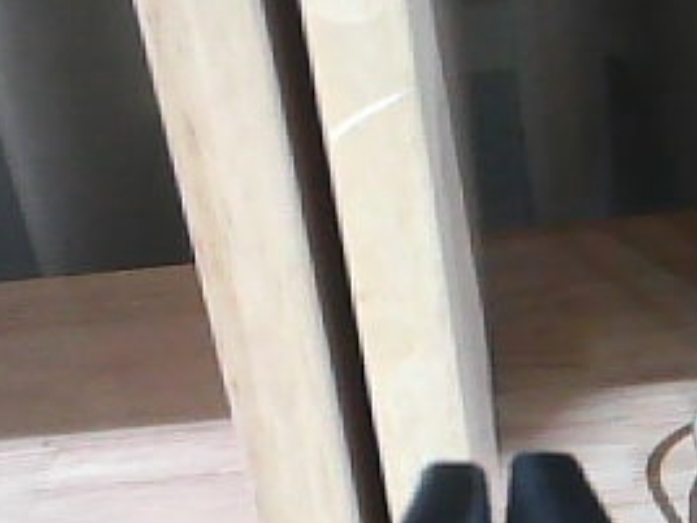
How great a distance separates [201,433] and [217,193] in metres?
0.243

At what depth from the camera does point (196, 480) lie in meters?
0.420

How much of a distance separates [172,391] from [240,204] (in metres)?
0.269

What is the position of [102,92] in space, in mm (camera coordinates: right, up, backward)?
(-116, 81, -633)

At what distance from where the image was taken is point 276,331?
22.7cm

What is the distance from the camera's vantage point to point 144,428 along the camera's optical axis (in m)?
0.456

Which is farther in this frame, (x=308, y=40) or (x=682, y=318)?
(x=682, y=318)

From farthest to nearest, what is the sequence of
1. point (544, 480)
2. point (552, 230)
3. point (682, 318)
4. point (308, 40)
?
point (552, 230) → point (682, 318) → point (308, 40) → point (544, 480)

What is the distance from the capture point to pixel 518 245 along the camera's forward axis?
1.776 feet

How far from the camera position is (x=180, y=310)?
0.541m

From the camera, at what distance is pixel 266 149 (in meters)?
0.213

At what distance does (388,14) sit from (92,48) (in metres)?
0.440

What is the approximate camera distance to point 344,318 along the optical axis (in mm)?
237

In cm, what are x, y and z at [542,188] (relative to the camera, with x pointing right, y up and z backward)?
(9.5, 3.6, -62.6)

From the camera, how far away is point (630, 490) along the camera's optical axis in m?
0.377

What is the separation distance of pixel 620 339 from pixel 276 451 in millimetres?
243

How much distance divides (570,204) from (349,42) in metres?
0.430

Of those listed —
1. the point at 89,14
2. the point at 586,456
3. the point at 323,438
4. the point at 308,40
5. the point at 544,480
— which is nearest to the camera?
the point at 544,480

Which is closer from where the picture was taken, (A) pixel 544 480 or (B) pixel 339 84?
(A) pixel 544 480

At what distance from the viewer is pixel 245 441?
23.8 cm

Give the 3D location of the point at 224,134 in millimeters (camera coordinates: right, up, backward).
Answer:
(-20, 21, -212)

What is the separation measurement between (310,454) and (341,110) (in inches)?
2.54
